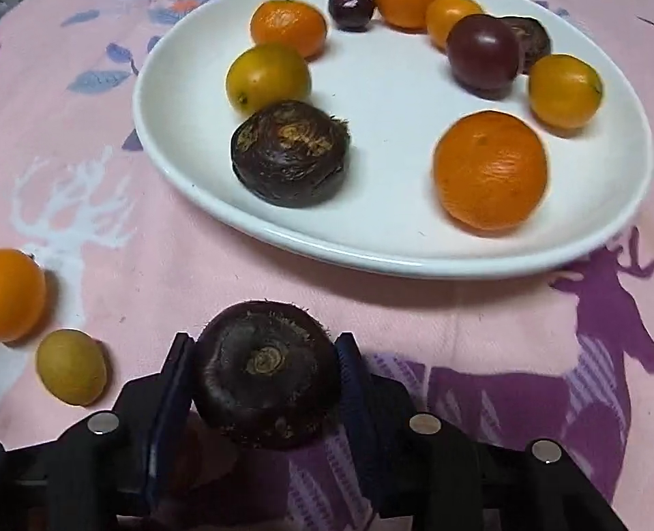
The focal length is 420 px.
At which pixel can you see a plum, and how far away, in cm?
(483,52), 17.6 cm

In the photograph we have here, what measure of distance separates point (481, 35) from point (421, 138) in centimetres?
6.5

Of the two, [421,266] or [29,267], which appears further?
[29,267]

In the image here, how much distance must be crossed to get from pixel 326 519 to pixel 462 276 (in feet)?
0.26

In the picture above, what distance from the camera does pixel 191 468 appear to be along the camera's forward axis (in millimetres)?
117

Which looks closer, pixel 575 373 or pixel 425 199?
pixel 575 373

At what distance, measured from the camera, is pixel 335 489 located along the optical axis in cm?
11.3

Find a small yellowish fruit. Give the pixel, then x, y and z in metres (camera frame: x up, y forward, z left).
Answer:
(71, 366), at (-0.035, 0.116, 0.082)

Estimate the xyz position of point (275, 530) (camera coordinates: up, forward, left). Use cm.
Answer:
(-7.9, 10.7, 1.2)

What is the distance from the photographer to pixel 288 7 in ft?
0.64

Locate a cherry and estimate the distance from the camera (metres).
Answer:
[350,10], 0.221 metres

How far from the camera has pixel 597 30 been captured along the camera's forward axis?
256mm

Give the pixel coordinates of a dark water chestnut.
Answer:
[267,375]

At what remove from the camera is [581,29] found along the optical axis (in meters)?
0.25

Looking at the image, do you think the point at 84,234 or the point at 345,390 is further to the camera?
the point at 84,234

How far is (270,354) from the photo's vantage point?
111 millimetres

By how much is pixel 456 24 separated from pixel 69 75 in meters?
0.26

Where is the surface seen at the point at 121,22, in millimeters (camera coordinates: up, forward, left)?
(201, 274, 164)

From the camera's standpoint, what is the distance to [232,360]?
0.11 metres

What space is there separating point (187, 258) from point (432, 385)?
0.10 meters

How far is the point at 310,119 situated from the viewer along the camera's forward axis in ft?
0.48
